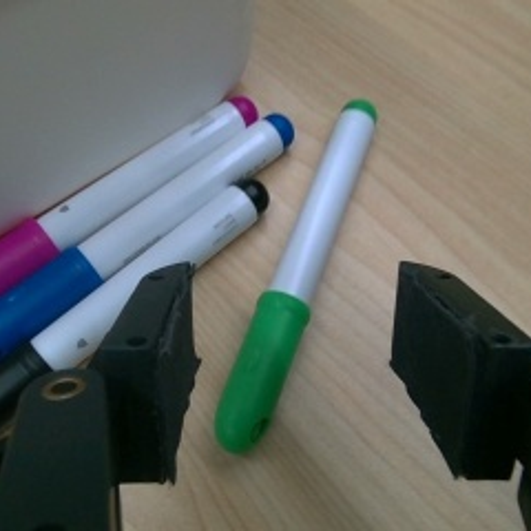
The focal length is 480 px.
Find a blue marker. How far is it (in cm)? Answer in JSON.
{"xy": [21, 313], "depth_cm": 14.2}
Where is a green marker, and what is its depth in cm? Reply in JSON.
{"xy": [282, 313], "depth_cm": 14.5}
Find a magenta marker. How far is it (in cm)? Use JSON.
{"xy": [1, 262], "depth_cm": 14.8}
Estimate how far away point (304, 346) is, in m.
0.16
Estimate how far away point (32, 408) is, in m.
0.06
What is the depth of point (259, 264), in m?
0.17
